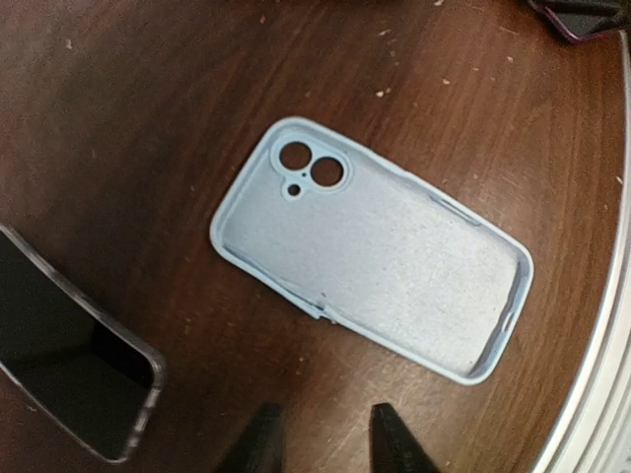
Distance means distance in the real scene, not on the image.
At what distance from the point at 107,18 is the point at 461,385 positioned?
1.089ft

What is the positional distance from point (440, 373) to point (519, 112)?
0.163 meters

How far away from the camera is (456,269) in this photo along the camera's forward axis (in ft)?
0.511

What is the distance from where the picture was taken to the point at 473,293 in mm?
155

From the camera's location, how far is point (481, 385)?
0.150 meters

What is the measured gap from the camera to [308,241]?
0.153 meters

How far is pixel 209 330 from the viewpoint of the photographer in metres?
0.146

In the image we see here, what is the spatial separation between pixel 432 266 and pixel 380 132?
74 millimetres

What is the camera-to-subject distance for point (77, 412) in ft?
0.413

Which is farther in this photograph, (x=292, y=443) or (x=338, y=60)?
(x=338, y=60)

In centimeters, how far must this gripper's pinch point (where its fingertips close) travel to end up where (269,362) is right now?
5.9

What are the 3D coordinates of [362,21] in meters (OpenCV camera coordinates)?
(0.024, -0.142, 0.176)

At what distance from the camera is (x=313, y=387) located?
0.146 metres

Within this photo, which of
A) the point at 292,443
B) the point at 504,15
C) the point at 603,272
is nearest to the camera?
the point at 292,443

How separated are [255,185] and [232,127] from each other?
0.036 m

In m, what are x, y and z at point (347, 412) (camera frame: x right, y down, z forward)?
(0.011, 0.079, 0.145)

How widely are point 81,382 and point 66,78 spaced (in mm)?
195

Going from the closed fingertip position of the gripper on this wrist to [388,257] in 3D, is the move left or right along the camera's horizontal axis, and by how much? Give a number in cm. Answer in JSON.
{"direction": "right", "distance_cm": 2.9}

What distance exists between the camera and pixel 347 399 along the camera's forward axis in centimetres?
14.6

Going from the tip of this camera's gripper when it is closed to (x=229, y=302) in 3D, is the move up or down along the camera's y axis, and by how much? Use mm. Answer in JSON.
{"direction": "up", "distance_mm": 27}

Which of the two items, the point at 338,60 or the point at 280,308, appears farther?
the point at 338,60

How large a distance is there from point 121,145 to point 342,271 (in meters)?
0.139

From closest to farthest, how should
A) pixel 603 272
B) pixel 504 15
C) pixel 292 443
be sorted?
pixel 292 443, pixel 603 272, pixel 504 15

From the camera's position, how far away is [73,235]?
5.80 inches

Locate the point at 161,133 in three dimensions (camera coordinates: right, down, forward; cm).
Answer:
(-8.8, -6.1, 15.8)

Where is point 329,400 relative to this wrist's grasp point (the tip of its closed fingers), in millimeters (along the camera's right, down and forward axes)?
(1, 19, 52)

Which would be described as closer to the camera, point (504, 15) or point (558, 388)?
point (558, 388)
